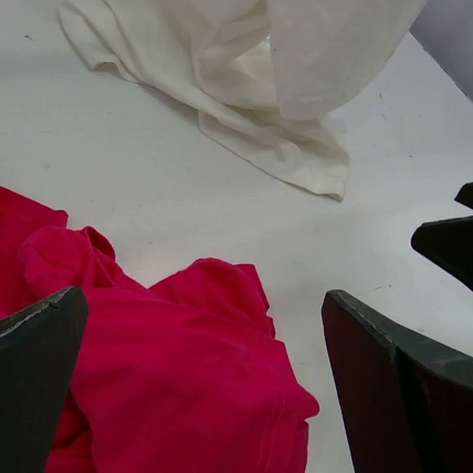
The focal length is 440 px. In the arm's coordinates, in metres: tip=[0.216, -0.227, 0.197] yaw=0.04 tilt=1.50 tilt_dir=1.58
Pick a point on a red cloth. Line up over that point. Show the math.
Red cloth: pixel (188, 408)
Where the gripper would land: (157, 375)
Gap right in the picture ≈ 0.016 m
Gap up in the picture ≈ -0.015 m
Picture right, in the arm's axes = (cos(yaw), sin(yaw)) = (cos(0.04), sin(0.04)) = (0.999, 0.040)
Picture up, in the arm's axes = (-sin(yaw), cos(yaw)) = (-0.040, 0.999)
Move = gap right · picture right + gap up · picture up = 0.016 · (0.999, 0.040) + (-0.015) · (-0.040, 0.999) = (0.017, -0.014) m
New position = tip + move = (0.216, -0.227) + (0.017, -0.014) = (0.233, -0.241) m
Length of the move = √(0.017² + (-0.014)²) = 0.022 m
Lined up before the move (within 0.02 m)? 0.022 ≥ 0.02, so no
